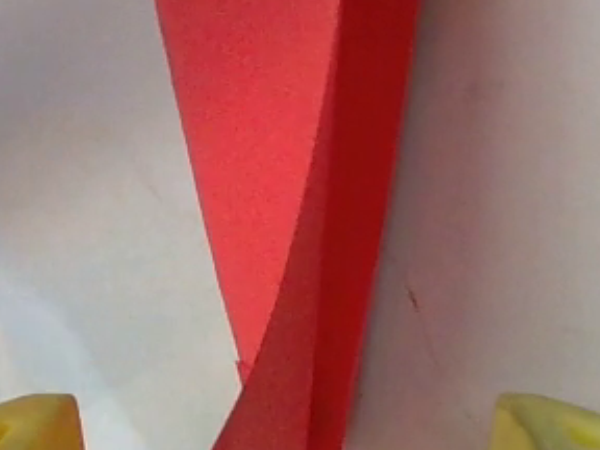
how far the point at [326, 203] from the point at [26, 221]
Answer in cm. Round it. 17 cm
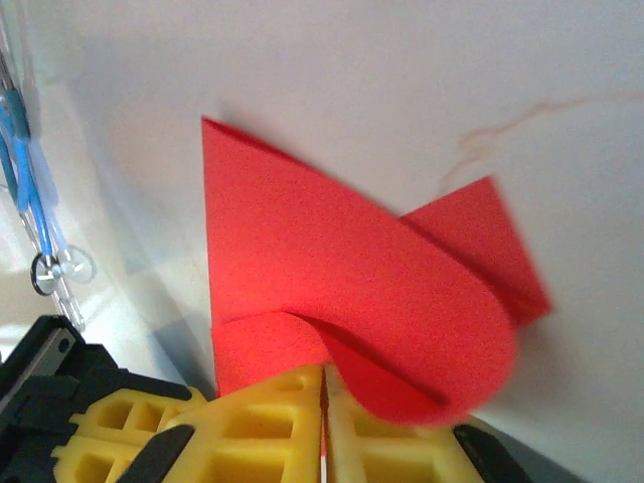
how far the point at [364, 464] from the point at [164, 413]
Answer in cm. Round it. 11 cm
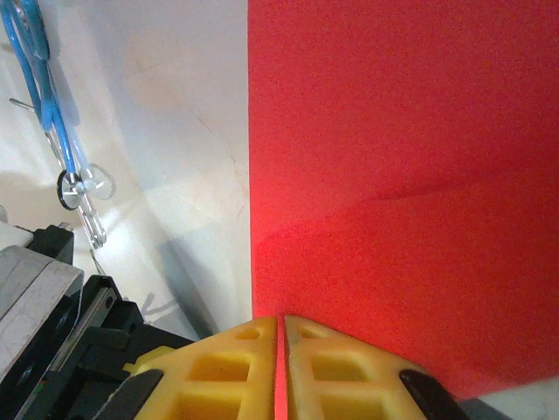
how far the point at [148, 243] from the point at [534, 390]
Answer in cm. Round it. 22 cm
